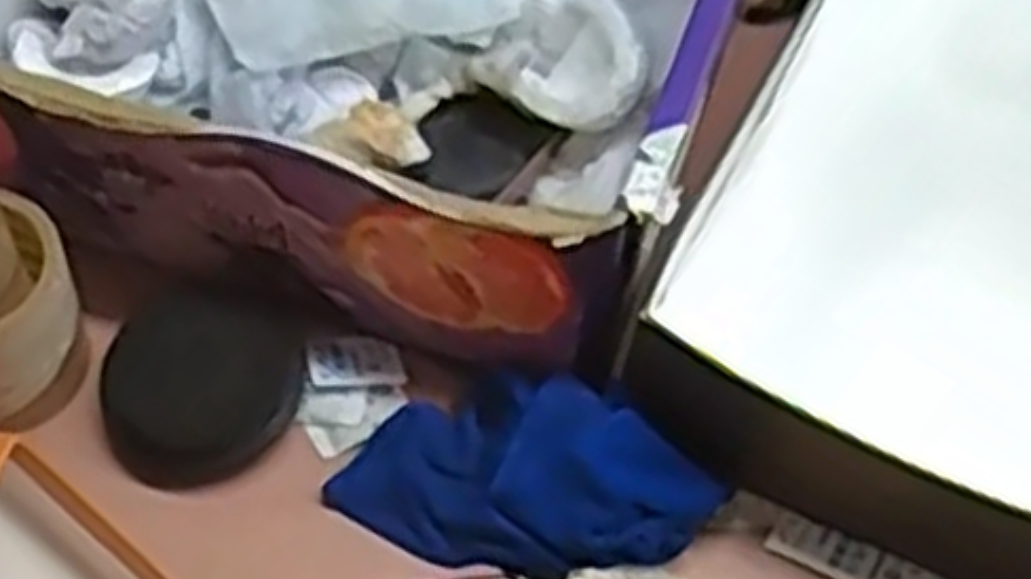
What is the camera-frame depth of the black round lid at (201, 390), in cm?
72.0
